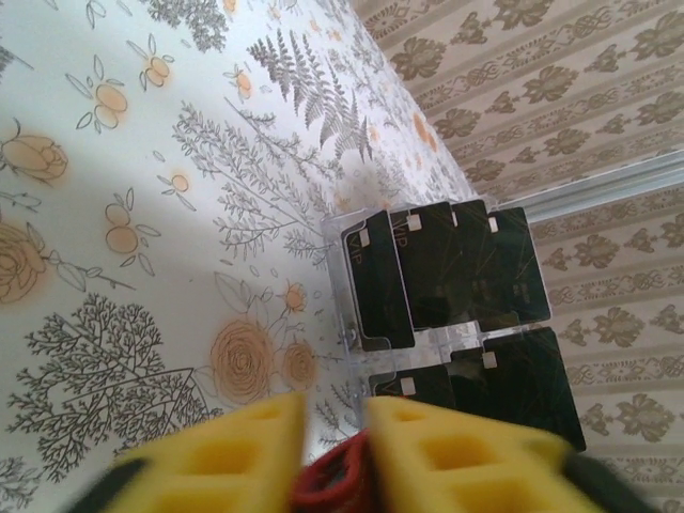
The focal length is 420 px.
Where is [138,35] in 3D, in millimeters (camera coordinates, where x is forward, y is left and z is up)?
(192, 97, 103)

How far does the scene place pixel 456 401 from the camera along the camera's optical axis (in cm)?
27.0

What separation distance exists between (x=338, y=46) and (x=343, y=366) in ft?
0.959

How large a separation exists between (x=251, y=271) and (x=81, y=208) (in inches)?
3.37

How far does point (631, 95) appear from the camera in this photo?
59.7 cm

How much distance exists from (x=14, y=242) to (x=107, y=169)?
4.6 cm

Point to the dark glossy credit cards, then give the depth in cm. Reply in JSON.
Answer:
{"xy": [449, 268], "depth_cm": 29.2}

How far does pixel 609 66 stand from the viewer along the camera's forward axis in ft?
1.820

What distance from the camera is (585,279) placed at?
0.740m

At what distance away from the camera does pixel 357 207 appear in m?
0.339

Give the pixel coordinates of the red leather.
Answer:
(333,487)

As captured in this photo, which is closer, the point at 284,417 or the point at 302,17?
the point at 284,417

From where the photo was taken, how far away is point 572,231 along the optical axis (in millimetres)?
785

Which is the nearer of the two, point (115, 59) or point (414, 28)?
point (115, 59)

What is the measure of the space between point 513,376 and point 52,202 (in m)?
0.279

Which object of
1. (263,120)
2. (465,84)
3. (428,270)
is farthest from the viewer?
(465,84)

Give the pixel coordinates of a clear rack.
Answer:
(348, 321)

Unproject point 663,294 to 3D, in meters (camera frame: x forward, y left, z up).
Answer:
(0.662, -0.511, -0.060)

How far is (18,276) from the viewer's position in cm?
13.0

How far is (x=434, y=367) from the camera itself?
0.270m
